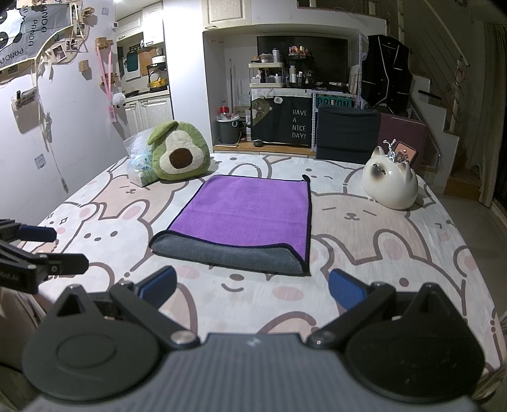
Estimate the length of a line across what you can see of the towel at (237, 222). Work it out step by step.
Real size ~ 30.5 cm
Opposite edges: (171, 221), (311, 225)
Size in pixels = sqrt((311 - 171)**2 + (225 - 221)**2) = 140 px
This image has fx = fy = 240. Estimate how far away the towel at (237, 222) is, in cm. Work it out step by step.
Distance from the camera = focal length * real size / size in pixels = 240 * 30.5 / 140 = 52.3 cm
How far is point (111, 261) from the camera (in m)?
0.414
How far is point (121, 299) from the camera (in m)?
0.073
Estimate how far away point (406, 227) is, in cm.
46.0
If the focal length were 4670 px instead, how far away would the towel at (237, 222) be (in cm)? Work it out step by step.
Distance from the camera = focal length * real size / size in pixels = 4670 * 30.5 / 140 = 1017.4 cm
